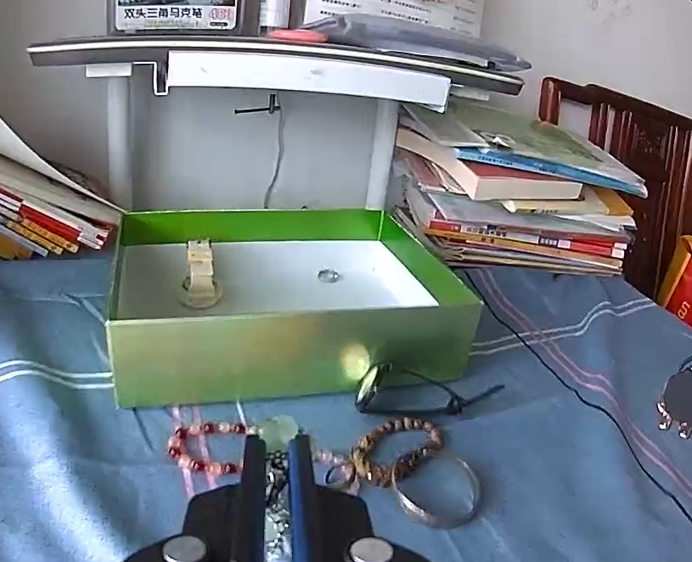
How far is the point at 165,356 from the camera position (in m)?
0.324

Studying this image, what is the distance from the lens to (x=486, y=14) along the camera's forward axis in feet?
2.398

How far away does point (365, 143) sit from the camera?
0.755 m

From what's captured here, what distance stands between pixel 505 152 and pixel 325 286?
0.811 ft

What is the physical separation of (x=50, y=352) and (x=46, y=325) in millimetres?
44

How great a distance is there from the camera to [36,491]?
0.253m

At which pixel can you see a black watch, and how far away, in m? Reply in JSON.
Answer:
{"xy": [375, 385], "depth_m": 0.361}

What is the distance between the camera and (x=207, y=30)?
1.575 feet

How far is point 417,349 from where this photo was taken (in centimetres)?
39.2

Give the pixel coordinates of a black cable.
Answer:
[596,407]

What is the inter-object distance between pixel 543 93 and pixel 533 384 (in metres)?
0.599

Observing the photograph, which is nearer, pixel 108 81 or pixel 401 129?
pixel 108 81

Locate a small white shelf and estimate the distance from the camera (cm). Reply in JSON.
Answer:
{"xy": [273, 67], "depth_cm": 39.1}

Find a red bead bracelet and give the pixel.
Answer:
[201,449]

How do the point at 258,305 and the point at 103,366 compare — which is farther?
the point at 258,305

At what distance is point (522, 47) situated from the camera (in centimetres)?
77.9

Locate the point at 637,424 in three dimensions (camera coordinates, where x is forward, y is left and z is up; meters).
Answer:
(0.402, -0.265, -0.120)

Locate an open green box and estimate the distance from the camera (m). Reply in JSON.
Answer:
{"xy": [290, 364], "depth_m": 0.361}

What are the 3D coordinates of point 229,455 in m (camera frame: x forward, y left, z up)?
(0.318, 0.074, -0.113)

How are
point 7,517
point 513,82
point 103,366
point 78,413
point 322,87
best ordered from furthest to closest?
point 513,82 > point 322,87 > point 103,366 > point 78,413 > point 7,517

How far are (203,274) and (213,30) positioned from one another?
0.850 feet

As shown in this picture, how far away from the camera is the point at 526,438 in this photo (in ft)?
1.224

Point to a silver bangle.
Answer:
(439, 500)
